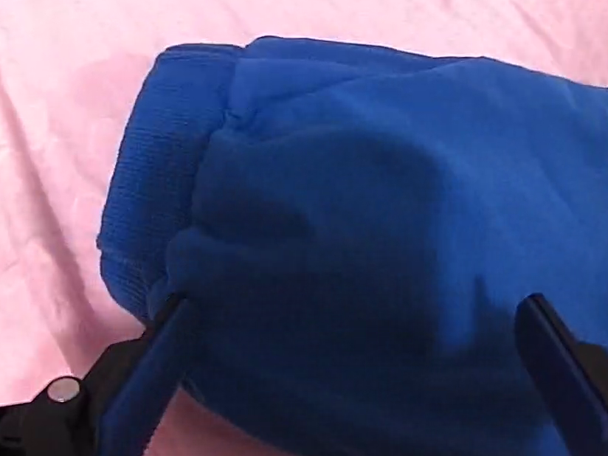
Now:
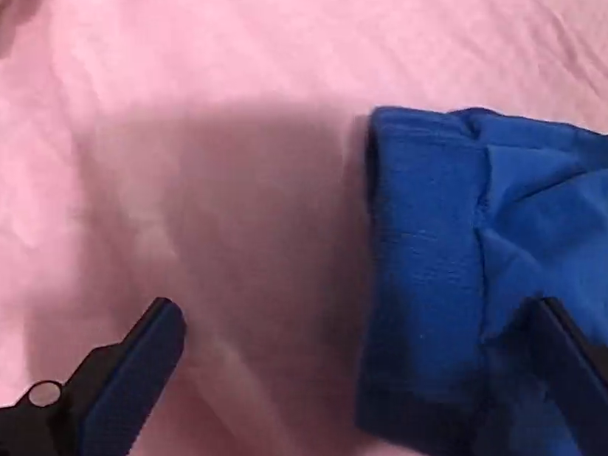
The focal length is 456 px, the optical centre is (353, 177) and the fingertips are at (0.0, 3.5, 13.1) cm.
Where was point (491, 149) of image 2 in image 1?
[242, 61]
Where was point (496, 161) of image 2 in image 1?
[245, 72]
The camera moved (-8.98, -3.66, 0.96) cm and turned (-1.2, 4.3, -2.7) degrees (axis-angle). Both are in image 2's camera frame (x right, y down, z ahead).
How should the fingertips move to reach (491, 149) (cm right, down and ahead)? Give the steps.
In image 1: (242, 61)
Lens distortion: small
Corrected for the turn = (242, 61) rotated by (1.2, -4.3, 2.7) degrees = (210, 42)
Shift in x = 210 − 491 = -281 px
Pixels from centre = 210 − 353 = -143 px
Depth = (focal length × move right − pixels from centre × move ahead) / shift = (456 × (-8.98) − (-143) × 0.96) / (-281) = (-4094.88 − (-137.28)) / (-281) = -3957.6 / (-281) = 14.1 cm
Right of the camera = (x − centre x) × depth / focal length = (491 − 353) × 14.1 / 456 = 4.3 cm
Down from the camera = (y − centre y) × depth / focal length = (149 − 177) × 14.1 / 456 = -0.9 cm
From the fingertips = (right, down, depth) − fingertips = (4.3, -0.9, 14.1) − (0.0, 3.5, 13.1) = (4.3, -4.4, 1.0) cm
If I closed now, would that point be between the fingertips? no
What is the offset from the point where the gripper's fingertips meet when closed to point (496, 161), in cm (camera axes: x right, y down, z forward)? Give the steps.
In image 1: (245, 72)
Lens distortion: small
Corrected for the turn = (245, 72) rotated by (1.2, -4.3, 2.7) degrees = (213, 54)
Shift in x = 213 − 496 = -283 px
Pixels from centre = 213 − 353 = -140 px
Depth = (focal length × move right − pixels from centre × move ahead) / shift = (456 × (-8.98) − (-140) × 0.96) / (-283) = (-4094.88 − (-134.4)) / (-283) = -3960.48 / (-283) = 14.0 cm
Right of the camera = (x − centre x) × depth / focal length = (496 − 353) × 14.0 / 456 = 4.4 cm
Down from the camera = (y − centre y) × depth / focal length = (161 − 177) × 14.0 / 456 = -0.5 cm
From the fingertips = (right, down, depth) − fingertips = (4.4, -0.5, 14.0) − (0.0, 3.5, 13.1) = (4.4, -4.0, 0.9) cm
If I closed now, would that point be between the fingertips? no
